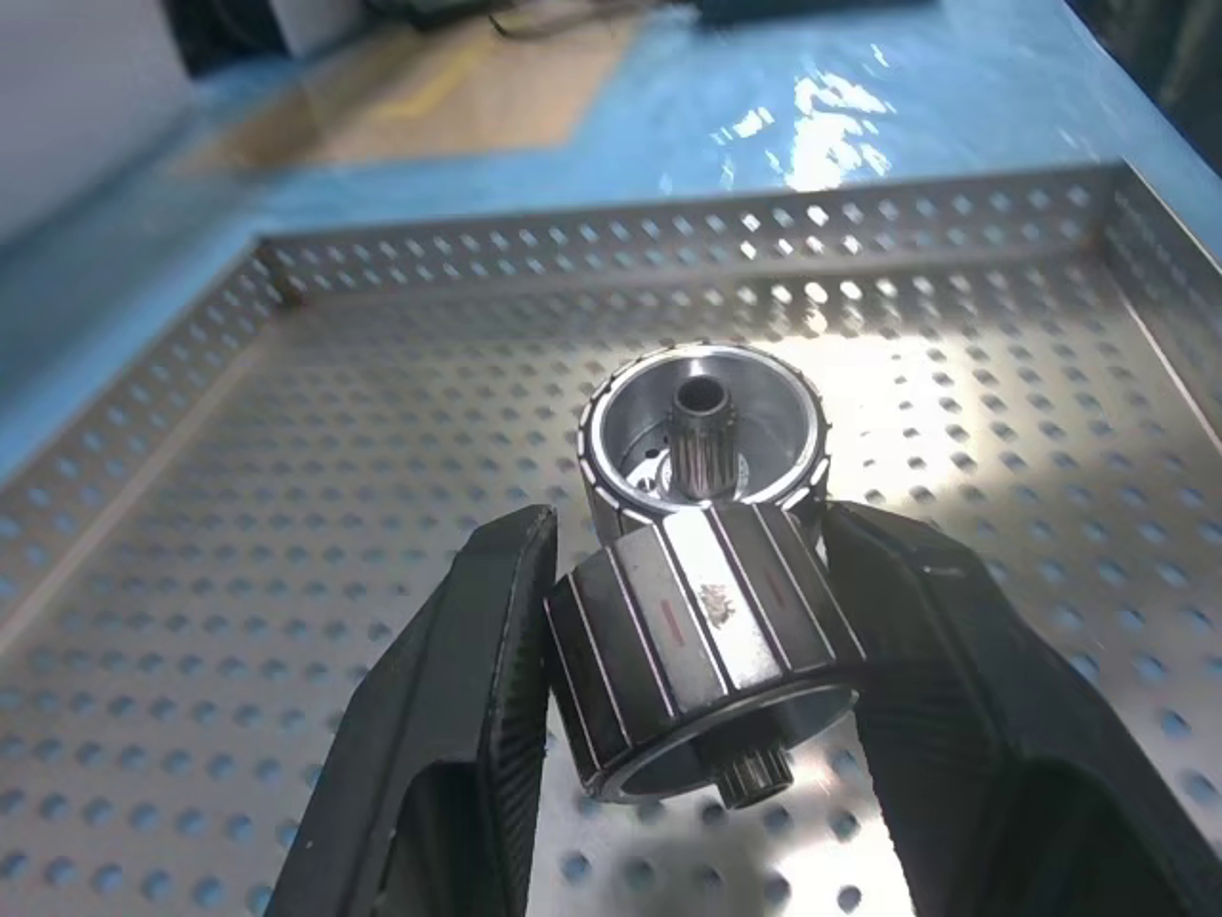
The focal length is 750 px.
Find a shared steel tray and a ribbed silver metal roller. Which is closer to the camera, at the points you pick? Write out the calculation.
Shared steel tray: pixel (222, 543), depth ≈ 26.3 cm
Ribbed silver metal roller: pixel (707, 650), depth ≈ 7.6 cm
Compare the depths: 7.6 < 26.3
Closer to the camera: ribbed silver metal roller
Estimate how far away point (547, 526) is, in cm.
9.4
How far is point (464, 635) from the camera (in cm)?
7.0
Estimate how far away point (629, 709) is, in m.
0.077
